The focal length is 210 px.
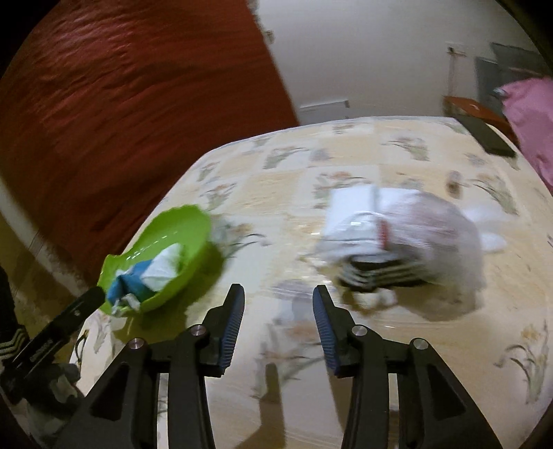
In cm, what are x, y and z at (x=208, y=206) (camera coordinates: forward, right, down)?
(34.0, -11.4, -4.7)

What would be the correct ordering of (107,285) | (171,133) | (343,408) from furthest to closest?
1. (171,133)
2. (107,285)
3. (343,408)

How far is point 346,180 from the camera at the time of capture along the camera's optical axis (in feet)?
0.846

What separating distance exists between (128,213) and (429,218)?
721mm

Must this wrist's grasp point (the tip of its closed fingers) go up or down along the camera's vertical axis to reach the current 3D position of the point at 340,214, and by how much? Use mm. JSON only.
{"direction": "up", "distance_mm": 56}

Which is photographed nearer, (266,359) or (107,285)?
(266,359)

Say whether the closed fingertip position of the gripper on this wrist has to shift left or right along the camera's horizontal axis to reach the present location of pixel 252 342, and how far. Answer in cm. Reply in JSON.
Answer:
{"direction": "left", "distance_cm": 2.2}

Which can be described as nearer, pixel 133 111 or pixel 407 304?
pixel 407 304

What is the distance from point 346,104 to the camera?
1370 mm

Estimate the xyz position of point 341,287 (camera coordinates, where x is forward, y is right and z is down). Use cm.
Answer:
(17.0, 5.4, 4.5)

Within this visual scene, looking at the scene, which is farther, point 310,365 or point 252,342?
point 252,342

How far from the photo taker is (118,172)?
0.504 meters

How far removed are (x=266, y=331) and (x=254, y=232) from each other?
12.3cm

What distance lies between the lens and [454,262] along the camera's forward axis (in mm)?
109

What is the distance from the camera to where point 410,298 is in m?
0.138

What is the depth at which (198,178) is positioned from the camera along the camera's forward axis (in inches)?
17.74

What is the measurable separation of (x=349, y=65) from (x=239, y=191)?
151.2cm

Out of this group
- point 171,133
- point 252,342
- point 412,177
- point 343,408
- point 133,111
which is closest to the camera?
point 343,408

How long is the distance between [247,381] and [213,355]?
0.105 meters

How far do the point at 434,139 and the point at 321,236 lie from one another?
0.274m

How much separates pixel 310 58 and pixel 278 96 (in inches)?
16.48

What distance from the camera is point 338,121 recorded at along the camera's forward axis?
394 millimetres

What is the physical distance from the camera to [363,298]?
15.6 centimetres

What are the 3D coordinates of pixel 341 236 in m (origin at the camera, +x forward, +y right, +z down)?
(0.186, 0.058, 0.002)

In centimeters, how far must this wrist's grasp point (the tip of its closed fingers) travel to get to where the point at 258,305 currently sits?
6.7

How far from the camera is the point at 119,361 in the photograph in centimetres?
5.1

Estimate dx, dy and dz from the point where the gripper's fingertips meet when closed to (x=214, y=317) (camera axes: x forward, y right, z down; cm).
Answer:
(-4.2, -2.9, 0.1)
